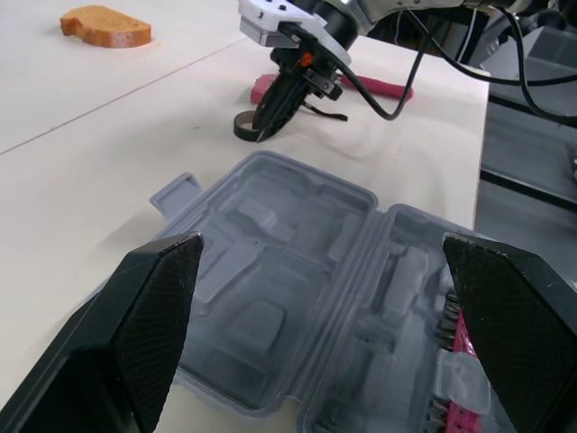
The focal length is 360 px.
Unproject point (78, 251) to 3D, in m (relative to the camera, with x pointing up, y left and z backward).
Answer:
(-0.025, 0.142, -0.239)

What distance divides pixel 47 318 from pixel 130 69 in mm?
349

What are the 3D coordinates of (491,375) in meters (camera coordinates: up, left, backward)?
(-0.036, -0.045, -0.079)

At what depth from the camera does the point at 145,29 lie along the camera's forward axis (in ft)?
1.61

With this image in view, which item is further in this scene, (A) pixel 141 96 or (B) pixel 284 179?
(A) pixel 141 96

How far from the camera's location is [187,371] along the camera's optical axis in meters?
0.18

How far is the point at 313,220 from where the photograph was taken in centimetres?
27.8

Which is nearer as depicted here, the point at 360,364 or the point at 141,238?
the point at 360,364

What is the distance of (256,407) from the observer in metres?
0.17

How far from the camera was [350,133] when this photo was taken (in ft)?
1.33

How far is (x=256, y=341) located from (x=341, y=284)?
0.217 ft

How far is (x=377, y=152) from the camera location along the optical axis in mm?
385

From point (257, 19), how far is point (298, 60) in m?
0.05

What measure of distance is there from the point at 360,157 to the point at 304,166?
0.292 ft

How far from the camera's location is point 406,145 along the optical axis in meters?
0.40

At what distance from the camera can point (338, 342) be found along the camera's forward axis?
0.20m

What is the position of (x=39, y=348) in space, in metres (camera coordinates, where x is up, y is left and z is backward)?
(-0.072, 0.134, -0.189)

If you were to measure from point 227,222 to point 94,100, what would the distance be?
0.791 ft

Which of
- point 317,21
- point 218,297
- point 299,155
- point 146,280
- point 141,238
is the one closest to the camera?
point 146,280

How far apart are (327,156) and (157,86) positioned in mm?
227

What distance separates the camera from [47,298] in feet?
0.69

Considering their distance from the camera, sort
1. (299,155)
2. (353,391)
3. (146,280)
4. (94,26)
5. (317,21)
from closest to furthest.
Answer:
(146,280)
(353,391)
(317,21)
(299,155)
(94,26)

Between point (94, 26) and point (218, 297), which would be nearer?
point (218, 297)
